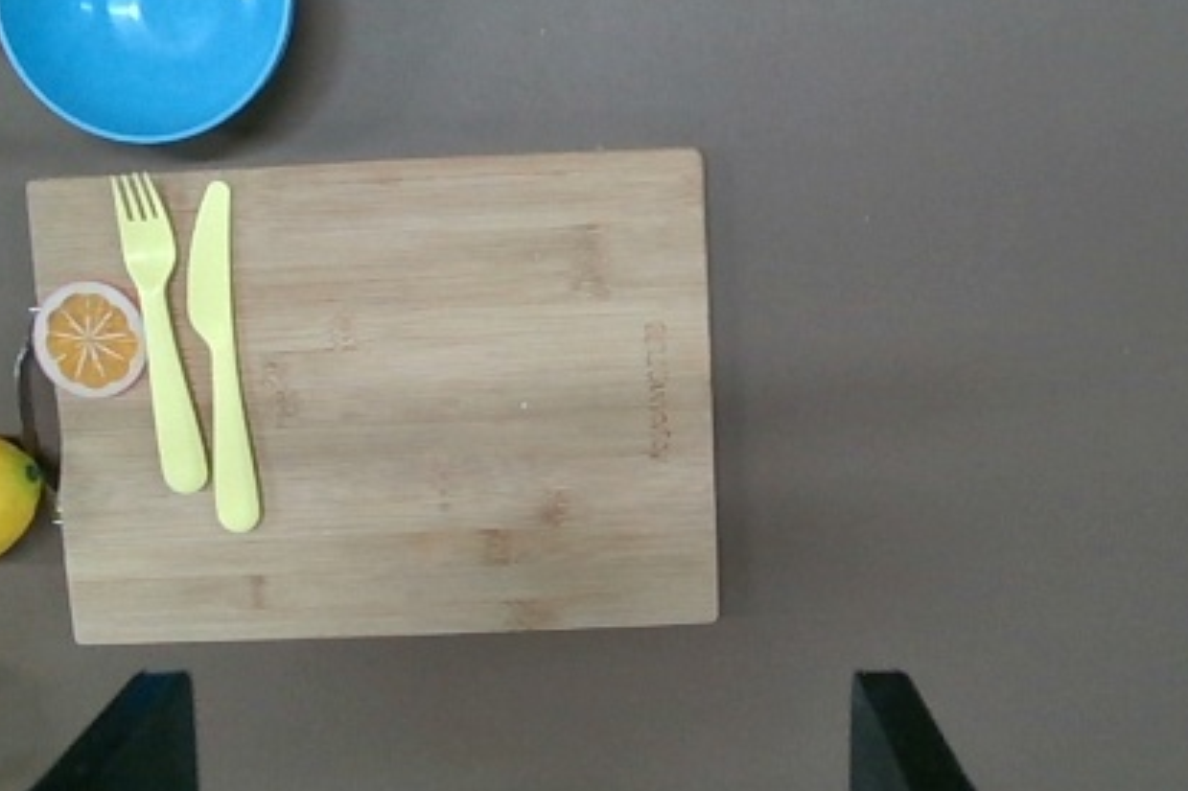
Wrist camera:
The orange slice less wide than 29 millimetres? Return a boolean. False
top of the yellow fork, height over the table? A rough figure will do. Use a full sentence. The top of the yellow fork is 20 millimetres above the table.
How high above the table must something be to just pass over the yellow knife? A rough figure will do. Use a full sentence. Measured up from the table, the highest point of the yellow knife is at 18 millimetres.
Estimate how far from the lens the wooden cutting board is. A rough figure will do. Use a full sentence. The depth of the wooden cutting board is 549 millimetres.
